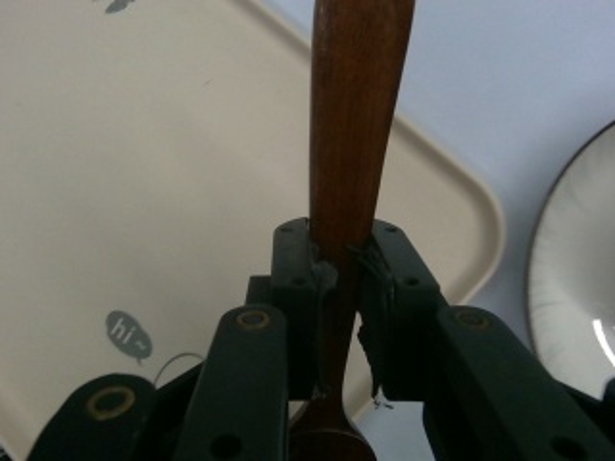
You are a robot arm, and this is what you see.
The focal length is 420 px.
Between pixel 437,25 and the spoon near 356,116, which is further from where the shot was taken?
[A] the spoon near 356,116
[B] pixel 437,25
[B]
Checking: how far is pixel 289,187 from my camera right now?
[A] 14.5 cm
[B] 34.2 cm
[C] 22.3 cm
[D] 52.4 cm
[C]
How far away does the tray near 85,173 sit from the point where this was shot?
[A] 14.7 cm
[B] 23.8 cm
[B]
Tell me how far into the scene pixel 129,143 sits, measured from the camera.
[A] 14.5 cm
[B] 38.4 cm
[C] 23.6 cm
[C]
Estimate the camera's range to pixel 137,363.
[A] 22.6 cm
[B] 34.3 cm
[A]
